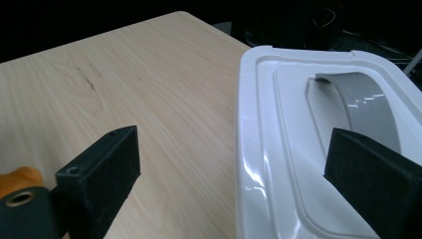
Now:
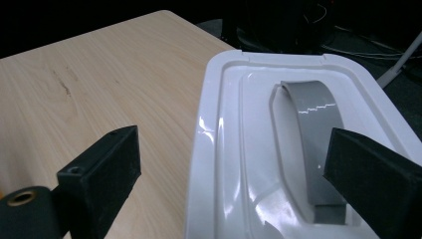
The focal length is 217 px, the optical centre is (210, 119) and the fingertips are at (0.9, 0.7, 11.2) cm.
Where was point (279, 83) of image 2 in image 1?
[312, 76]
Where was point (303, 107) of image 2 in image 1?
[351, 98]
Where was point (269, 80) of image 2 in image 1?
[301, 74]
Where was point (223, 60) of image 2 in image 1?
[256, 55]
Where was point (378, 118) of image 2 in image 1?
[413, 111]
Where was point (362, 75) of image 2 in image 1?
[392, 70]
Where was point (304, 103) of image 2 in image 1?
[351, 93]
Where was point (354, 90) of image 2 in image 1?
[385, 84]
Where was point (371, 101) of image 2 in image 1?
[405, 94]
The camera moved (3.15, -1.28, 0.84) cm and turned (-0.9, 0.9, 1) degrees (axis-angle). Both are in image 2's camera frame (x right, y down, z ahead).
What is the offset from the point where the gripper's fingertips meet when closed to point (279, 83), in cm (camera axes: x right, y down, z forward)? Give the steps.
Same point in image 1: (312, 76)
Lens distortion: small
Corrected for the turn = (312, 76) rotated by (0.9, -0.9, -1) degrees = (307, 71)
Disparity in x = 307 - 279 = 28 px
Pixels from centre = 307 - 210 = 97 px
Depth = (focal length * move right - pixels from centre * move ahead) / disparity = (217 * 3.15 - 97 * 0.84) / 28 = (683.55 - 81.48) / 28 = 602.07 / 28 = 21.5 cm
Right of the camera = (x - centre x) * depth / focal length = (279 - 210) * 21.5 / 217 = 6.8 cm
Down from the camera = (y - centre y) * depth / focal length = (83 - 119) * 21.5 / 217 = -3.6 cm
Offset = (right, down, depth) - fingertips = (6.8, -3.6, 21.5) - (0.9, 0.7, 11.2) = (5.9, -4.3, 10.3) cm
Between the fingers? no
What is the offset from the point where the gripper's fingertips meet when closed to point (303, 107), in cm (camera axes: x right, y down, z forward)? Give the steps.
Same point in image 1: (351, 98)
Lens distortion: small
Corrected for the turn = (351, 98) rotated by (0.9, -0.9, -1) degrees = (346, 92)
Disparity in x = 346 - 303 = 43 px
Pixels from centre = 346 - 210 = 136 px
Depth = (focal length * move right - pixels from centre * move ahead) / disparity = (217 * 3.15 - 136 * 0.84) / 43 = (683.55 - 114.24) / 43 = 569.31 / 43 = 13.2 cm
Right of the camera = (x - centre x) * depth / focal length = (303 - 210) * 13.2 / 217 = 5.7 cm
Down from the camera = (y - centre y) * depth / focal length = (107 - 119) * 13.2 / 217 = -0.7 cm
Offset = (right, down, depth) - fingertips = (5.7, -0.7, 13.2) - (0.9, 0.7, 11.2) = (4.8, -1.4, 2.0) cm
Between the fingers? no
